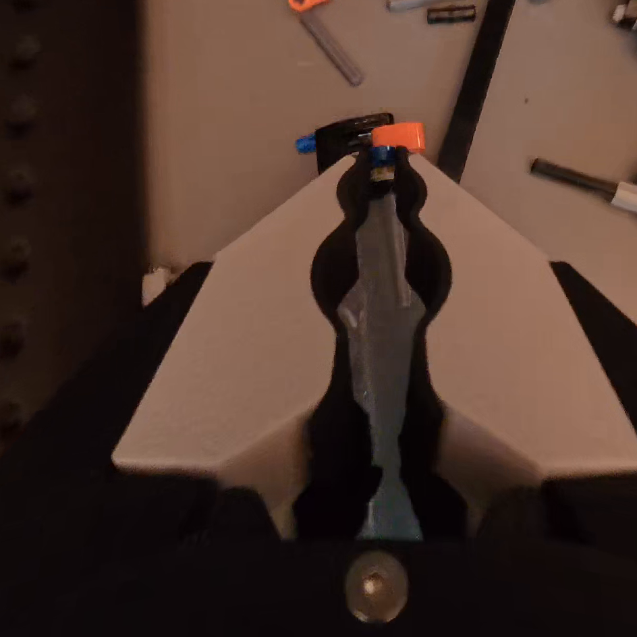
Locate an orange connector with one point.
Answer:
(400,135)

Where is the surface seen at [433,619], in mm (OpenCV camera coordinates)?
(10, 25, 53)

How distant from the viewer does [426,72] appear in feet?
0.544

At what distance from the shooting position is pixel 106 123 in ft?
0.565

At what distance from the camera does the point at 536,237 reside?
6.21 inches

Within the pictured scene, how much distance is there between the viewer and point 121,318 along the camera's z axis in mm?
171

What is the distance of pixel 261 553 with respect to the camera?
58 millimetres

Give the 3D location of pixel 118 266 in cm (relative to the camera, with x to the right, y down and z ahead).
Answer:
(-5.9, -1.8, 17.2)

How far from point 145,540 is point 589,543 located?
0.046 metres

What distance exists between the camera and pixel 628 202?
0.475 ft

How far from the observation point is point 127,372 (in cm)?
8.1

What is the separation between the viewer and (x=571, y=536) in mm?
62

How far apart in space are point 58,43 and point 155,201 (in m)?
0.058
